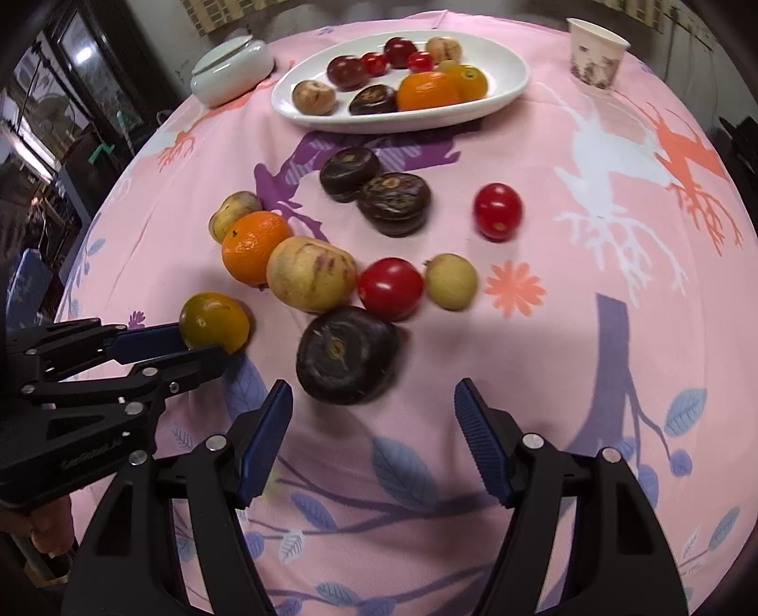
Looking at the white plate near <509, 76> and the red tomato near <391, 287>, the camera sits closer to the red tomato.
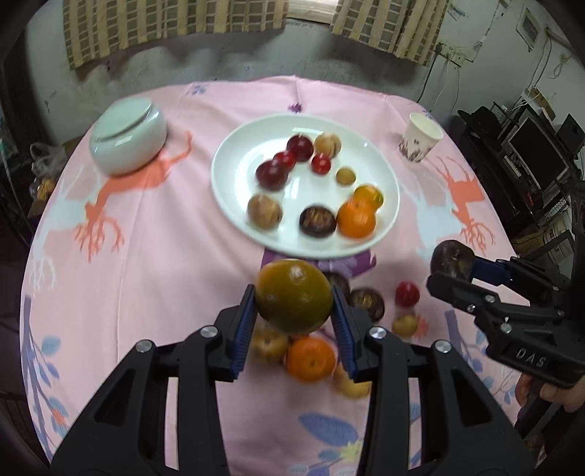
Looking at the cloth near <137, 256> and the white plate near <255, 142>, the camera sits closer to the cloth.
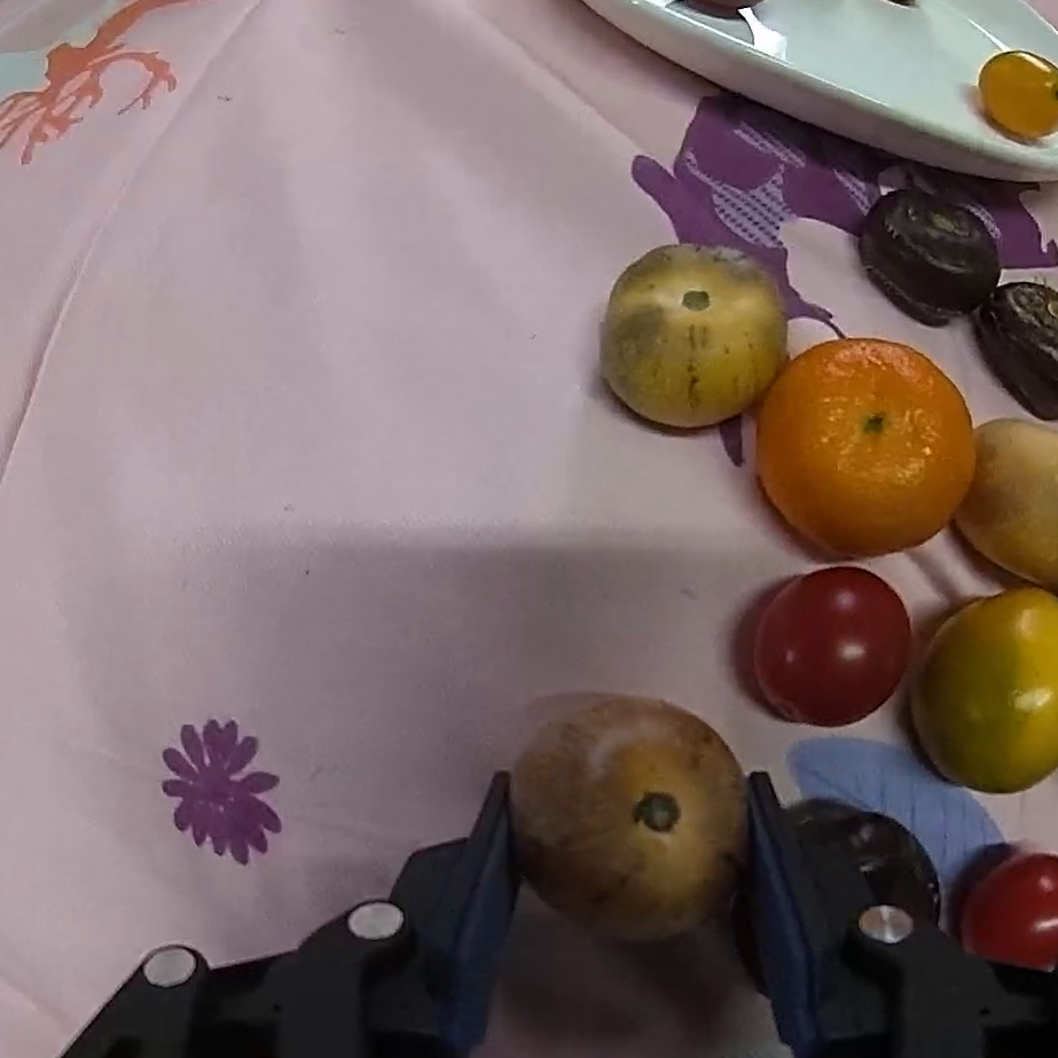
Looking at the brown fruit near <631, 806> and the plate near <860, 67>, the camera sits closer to the brown fruit.
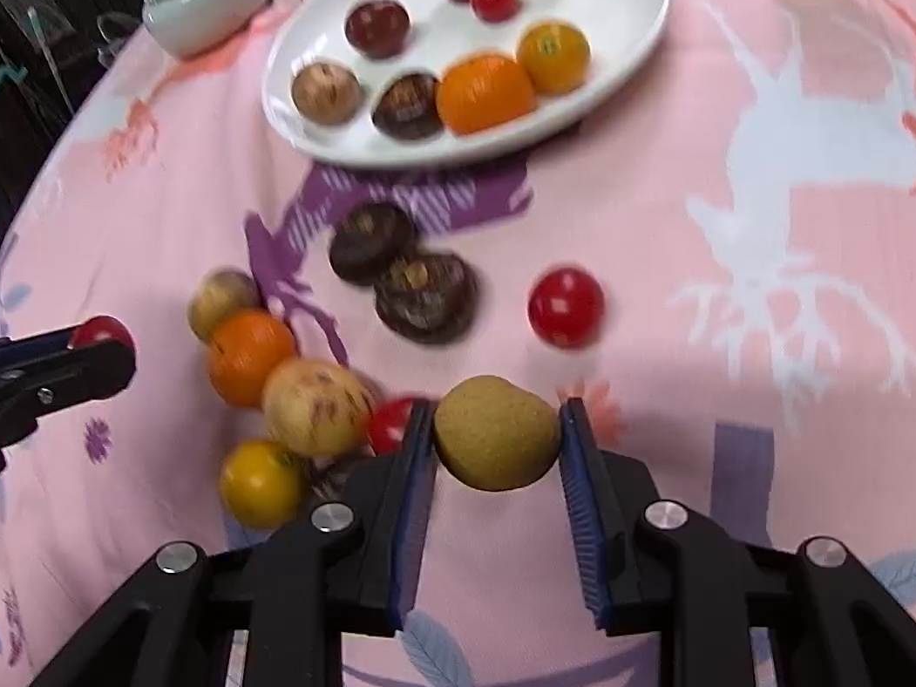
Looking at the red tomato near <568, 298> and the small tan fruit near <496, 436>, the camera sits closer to the small tan fruit.
